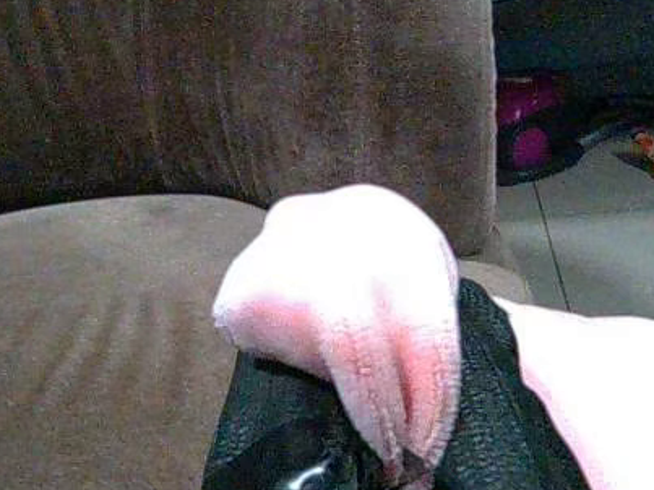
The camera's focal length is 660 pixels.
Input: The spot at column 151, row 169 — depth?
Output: 60.1 centimetres.
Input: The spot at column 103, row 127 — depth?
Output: 59.7 centimetres.
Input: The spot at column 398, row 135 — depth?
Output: 35.7 centimetres.
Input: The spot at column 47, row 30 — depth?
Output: 58.3 centimetres.
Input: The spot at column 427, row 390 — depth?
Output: 6.1 centimetres.
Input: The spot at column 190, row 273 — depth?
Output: 40.9 centimetres.
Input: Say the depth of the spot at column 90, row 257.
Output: 45.4 centimetres.
